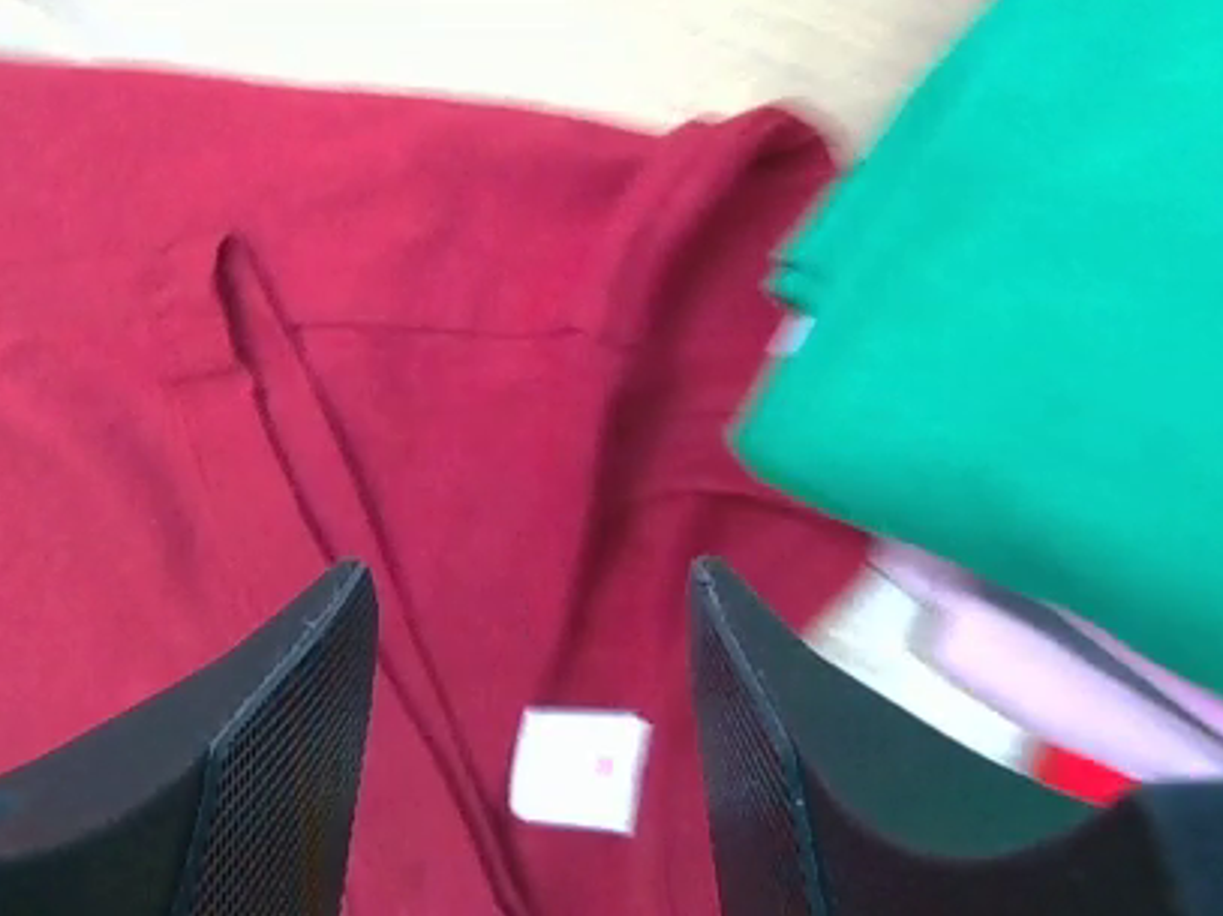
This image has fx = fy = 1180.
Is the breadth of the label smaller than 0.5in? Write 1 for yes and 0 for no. 0
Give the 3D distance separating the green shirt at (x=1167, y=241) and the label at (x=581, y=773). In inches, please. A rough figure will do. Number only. 6
